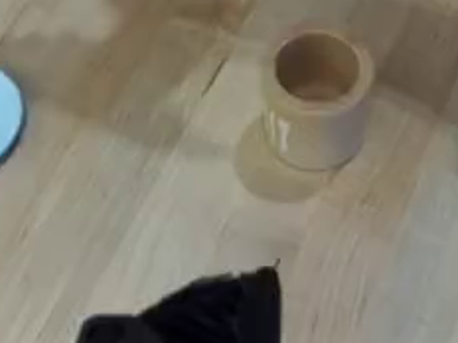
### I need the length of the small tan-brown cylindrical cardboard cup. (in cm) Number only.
7

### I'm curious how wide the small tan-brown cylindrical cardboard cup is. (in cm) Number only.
5

